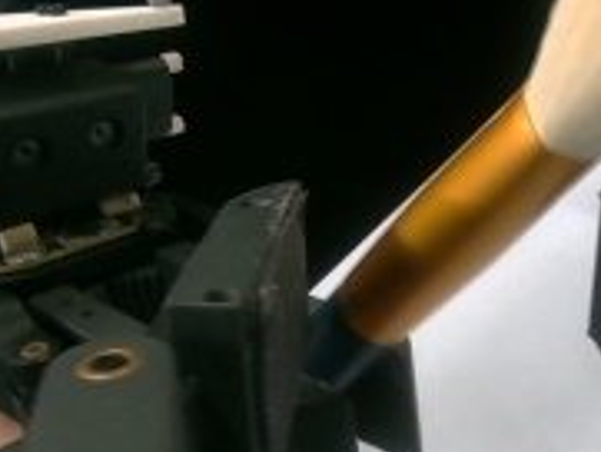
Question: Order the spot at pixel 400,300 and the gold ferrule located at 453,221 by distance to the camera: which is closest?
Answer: the gold ferrule located at 453,221

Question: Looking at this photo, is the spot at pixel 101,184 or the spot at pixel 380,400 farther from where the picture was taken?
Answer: the spot at pixel 101,184

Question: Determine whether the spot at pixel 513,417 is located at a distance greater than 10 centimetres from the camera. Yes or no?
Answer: yes

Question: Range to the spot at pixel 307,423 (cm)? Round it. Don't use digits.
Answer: eleven centimetres

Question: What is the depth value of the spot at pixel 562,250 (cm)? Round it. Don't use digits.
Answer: thirty-three centimetres

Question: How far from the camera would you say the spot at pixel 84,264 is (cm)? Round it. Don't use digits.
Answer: nineteen centimetres

